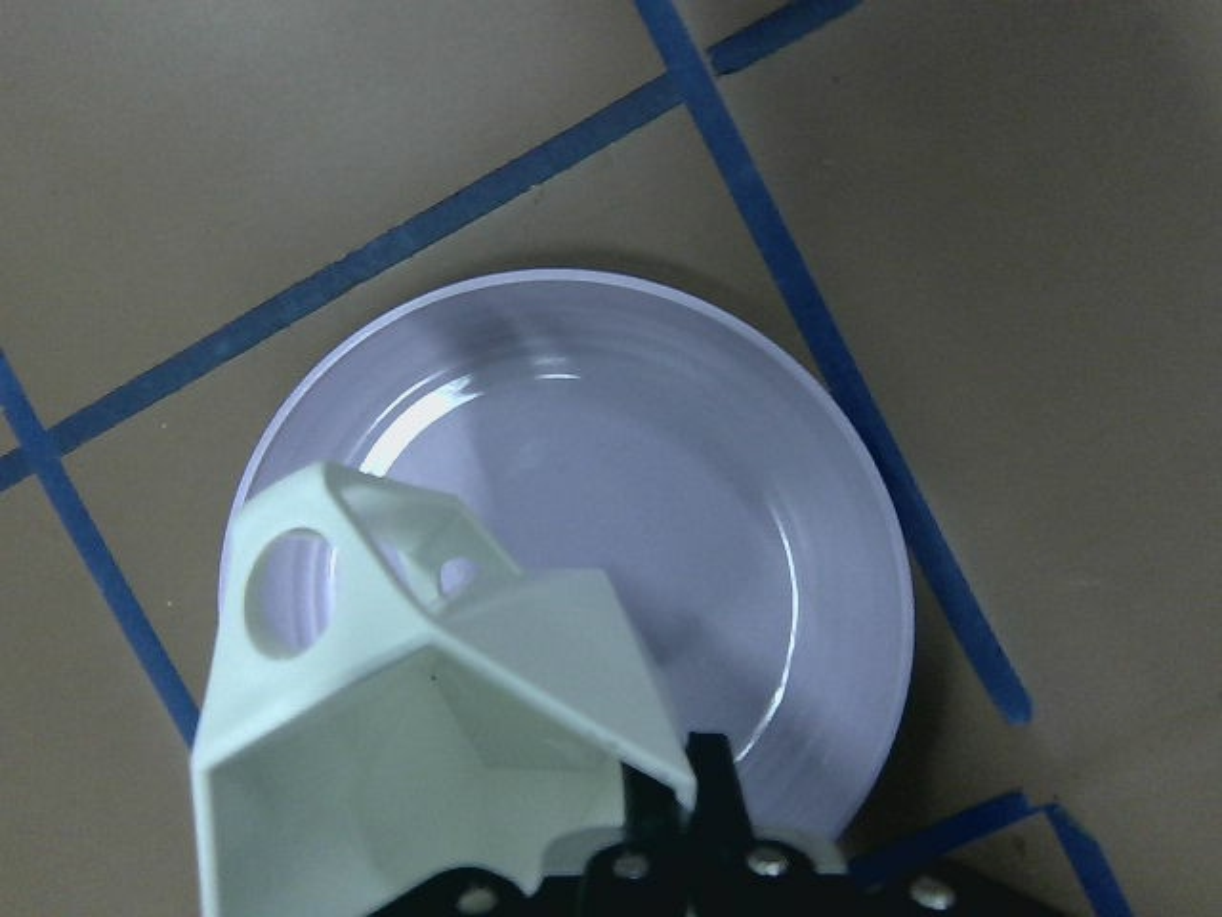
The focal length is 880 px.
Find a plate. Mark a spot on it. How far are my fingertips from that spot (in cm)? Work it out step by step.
Where the fingertips would meet: pixel (684, 779), depth ≈ 16.0 cm
Plate: pixel (625, 430), depth ≈ 26.5 cm
Ahead = object depth − fingertip depth = 26.5 − 16.0 = 10.5 cm
Right of the fingertips ≈ -1.0 cm
Down from the fingertips ≈ -6.6 cm
Total distance = √(ahead² + right² + down²) = √(10.5² + (-1.0)² + (-6.6)²) = 12.4 cm
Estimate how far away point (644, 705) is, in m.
0.178
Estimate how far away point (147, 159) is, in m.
0.273
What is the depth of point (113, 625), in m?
0.292
